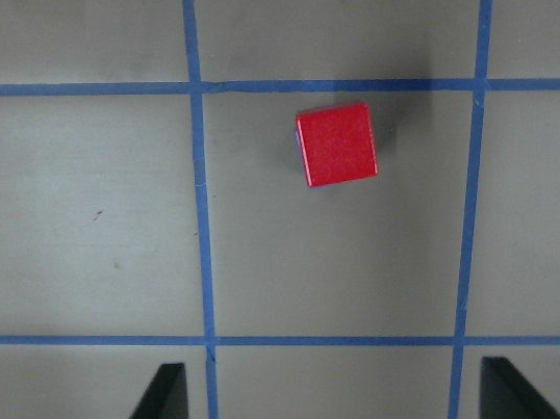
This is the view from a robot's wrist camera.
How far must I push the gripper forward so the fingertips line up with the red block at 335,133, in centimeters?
21.4 centimeters
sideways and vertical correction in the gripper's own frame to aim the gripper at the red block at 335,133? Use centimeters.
right by 1.8 centimeters and up by 8.7 centimeters
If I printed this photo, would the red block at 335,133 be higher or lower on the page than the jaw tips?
higher
